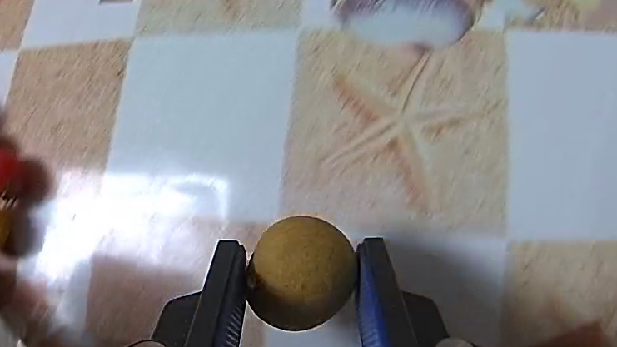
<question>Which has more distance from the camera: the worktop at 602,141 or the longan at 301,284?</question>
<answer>worktop</answer>
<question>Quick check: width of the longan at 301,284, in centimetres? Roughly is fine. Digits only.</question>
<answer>2</answer>
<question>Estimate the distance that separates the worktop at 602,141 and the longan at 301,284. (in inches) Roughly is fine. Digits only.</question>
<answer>4</answer>
